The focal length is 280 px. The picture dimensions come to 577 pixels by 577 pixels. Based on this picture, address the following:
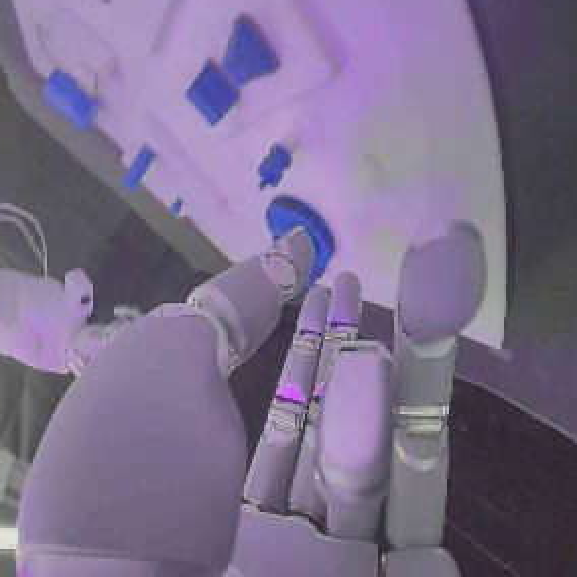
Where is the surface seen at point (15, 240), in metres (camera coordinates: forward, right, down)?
(0.772, -1.102, -0.224)

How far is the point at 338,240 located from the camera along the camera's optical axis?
0.692 ft

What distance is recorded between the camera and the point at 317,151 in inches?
6.11

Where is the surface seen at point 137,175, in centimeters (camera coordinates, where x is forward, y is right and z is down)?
(24.4, -14.6, -9.7)

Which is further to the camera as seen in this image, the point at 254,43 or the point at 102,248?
the point at 102,248

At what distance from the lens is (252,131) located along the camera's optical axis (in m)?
0.171

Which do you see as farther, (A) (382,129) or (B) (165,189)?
(B) (165,189)

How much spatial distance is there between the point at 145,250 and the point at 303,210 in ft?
3.740

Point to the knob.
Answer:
(311,224)

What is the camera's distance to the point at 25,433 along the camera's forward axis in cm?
72.7

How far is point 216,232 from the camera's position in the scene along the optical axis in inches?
14.11

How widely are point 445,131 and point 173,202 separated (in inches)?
12.61

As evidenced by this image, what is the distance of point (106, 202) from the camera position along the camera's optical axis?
107.6cm

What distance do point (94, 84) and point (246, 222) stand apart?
0.178 metres

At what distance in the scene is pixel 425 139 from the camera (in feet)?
0.357

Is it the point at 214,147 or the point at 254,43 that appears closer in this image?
the point at 254,43

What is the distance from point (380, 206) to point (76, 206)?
1.331 meters

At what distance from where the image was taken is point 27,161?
0.843m
